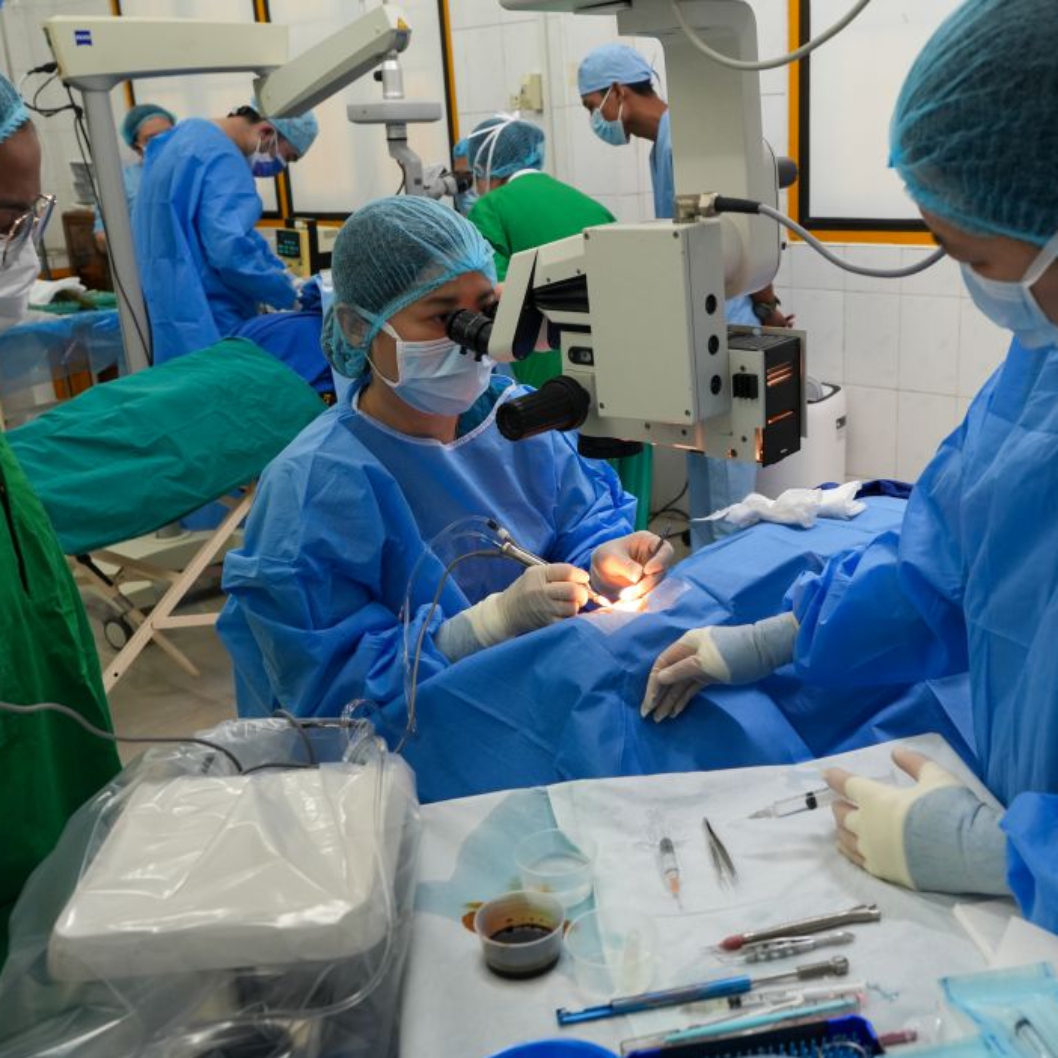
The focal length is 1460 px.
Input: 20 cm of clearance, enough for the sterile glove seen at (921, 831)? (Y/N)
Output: Y.
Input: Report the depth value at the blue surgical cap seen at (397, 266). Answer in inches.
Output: 62.1 in.
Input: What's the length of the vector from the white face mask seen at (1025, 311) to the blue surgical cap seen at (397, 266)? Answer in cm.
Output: 77.5 cm.
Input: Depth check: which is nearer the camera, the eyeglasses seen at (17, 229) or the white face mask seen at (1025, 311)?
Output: The white face mask.
